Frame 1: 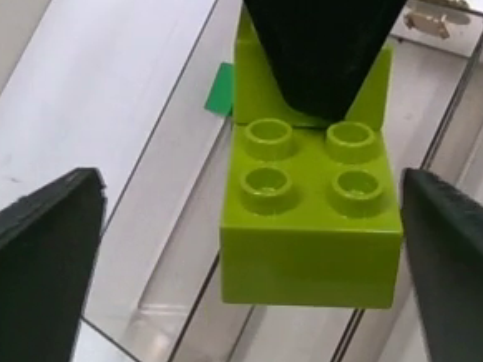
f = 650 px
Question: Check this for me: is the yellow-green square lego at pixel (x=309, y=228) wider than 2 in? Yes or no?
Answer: no

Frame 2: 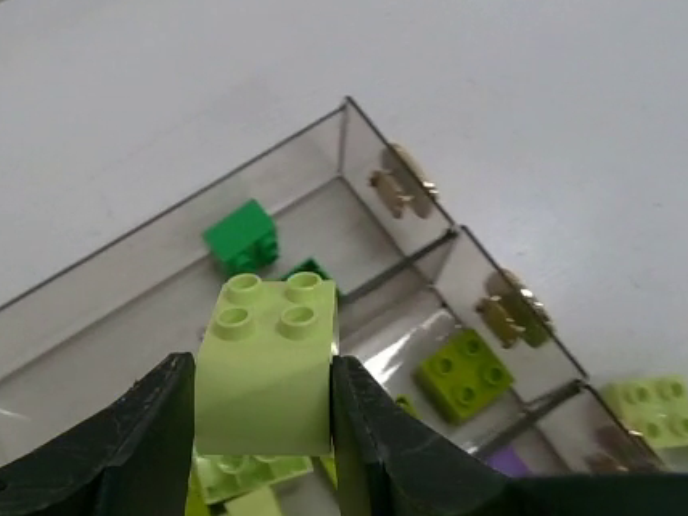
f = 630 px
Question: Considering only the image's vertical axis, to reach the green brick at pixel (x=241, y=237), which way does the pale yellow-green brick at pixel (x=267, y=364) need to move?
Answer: up

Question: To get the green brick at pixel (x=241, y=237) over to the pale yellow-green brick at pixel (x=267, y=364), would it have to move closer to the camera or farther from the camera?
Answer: closer

